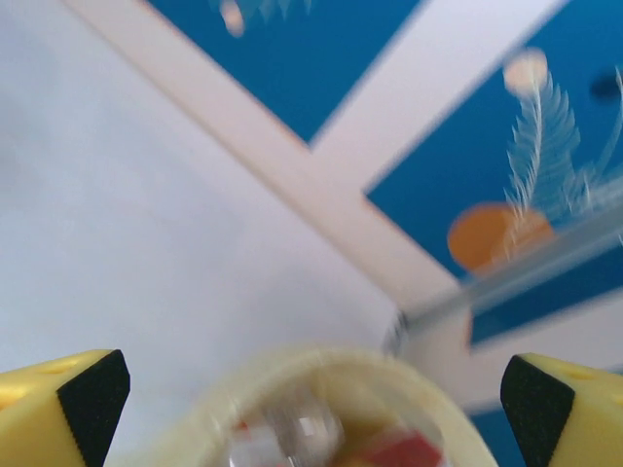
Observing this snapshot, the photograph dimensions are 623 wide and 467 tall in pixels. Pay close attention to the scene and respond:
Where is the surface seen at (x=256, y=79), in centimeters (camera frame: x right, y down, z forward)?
(-9.0, -26.3, 65.0)

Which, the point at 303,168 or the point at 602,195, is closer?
the point at 602,195

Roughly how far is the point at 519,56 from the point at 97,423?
22.55 inches

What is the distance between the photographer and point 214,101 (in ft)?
2.327

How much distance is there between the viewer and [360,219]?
72.4cm

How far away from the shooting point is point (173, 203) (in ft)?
2.027

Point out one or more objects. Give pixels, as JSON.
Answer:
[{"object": "bin", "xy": [209, 409]}]

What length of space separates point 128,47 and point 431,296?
2.482 ft

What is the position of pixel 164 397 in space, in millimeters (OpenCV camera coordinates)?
(-175, 199, 461)

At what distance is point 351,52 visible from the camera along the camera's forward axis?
0.563m

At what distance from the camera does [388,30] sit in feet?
1.728

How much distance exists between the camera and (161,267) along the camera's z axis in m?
0.549

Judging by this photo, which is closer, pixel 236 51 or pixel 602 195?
pixel 602 195

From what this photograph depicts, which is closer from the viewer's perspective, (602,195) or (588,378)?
(588,378)

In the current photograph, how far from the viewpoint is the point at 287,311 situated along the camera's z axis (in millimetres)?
625

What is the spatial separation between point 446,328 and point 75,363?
71.6cm

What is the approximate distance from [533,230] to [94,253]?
648 mm

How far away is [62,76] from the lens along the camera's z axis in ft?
2.077
